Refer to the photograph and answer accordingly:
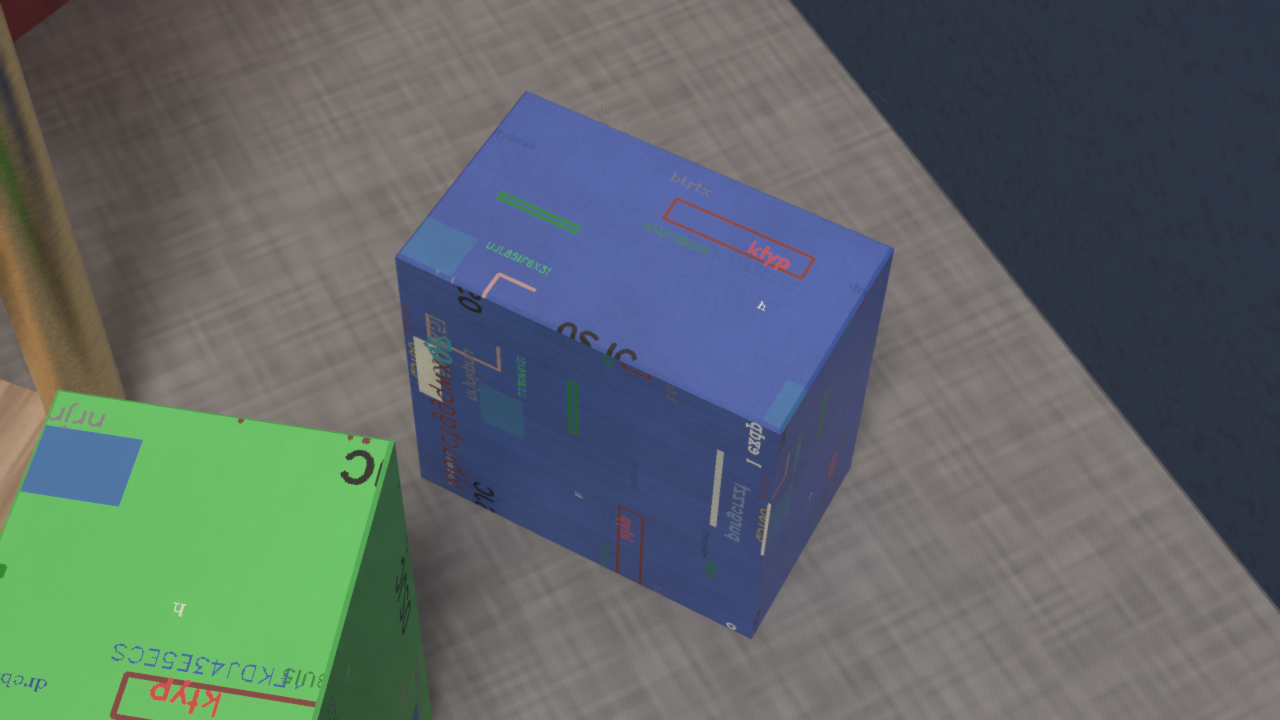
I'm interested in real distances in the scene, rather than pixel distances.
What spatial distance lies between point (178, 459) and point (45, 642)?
0.134 ft

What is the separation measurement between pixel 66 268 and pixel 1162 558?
0.267 m

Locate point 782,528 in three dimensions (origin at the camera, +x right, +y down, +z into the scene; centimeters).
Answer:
(3.2, 3.8, 46.2)

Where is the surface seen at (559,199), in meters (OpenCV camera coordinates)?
(-0.017, -0.035, 0.448)

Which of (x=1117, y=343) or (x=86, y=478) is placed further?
(x=1117, y=343)

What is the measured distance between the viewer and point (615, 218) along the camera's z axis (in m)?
0.445

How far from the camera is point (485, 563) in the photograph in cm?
49.8

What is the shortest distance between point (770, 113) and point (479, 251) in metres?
0.168

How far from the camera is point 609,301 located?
1.418ft

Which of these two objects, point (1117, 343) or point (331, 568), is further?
point (1117, 343)

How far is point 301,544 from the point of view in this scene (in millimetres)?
360

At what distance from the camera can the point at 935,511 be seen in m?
0.509

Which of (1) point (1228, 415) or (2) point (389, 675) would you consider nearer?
(2) point (389, 675)

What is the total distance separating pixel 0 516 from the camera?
1.621ft

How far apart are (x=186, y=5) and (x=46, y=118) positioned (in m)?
0.056

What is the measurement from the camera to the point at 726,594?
0.477 metres

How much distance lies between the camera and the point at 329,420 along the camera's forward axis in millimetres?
521
